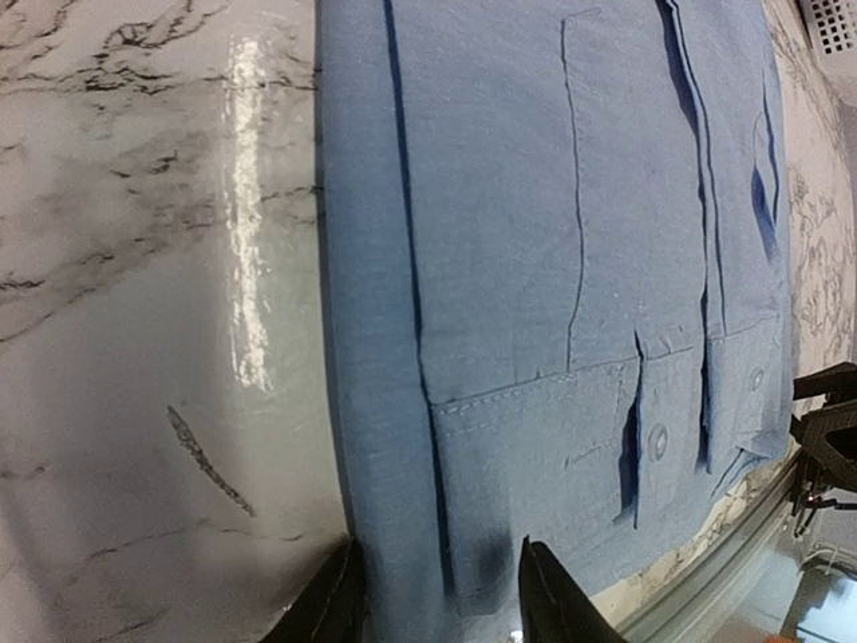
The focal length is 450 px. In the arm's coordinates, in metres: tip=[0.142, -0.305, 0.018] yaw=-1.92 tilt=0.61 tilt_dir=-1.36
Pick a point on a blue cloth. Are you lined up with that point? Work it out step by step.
Blue cloth: at (555, 173)
Going straight down, the gripper lands at: (427, 552)
Offset right in the image ≈ 0.040 m
Offset up in the image ≈ 0.090 m
Image right, in the arm's axes = (cos(yaw), sin(yaw)) = (cos(-1.92), sin(-1.92)) = (-0.342, -0.940)
Image up, in the arm's axes = (-sin(yaw), cos(yaw)) = (0.940, -0.342)
Move = offset right × image right + offset up × image up = 0.040 × (-0.342, -0.940) + 0.090 × (0.940, -0.342) = (0.071, -0.068) m
Target = tip + move = (0.142, -0.305) + (0.071, -0.068) = (0.213, -0.373) m
Length of the move = √(0.071² + (-0.068)²) = 0.098 m
Lined up (within 0.02 m)? 0.098 ≥ 0.02, so no
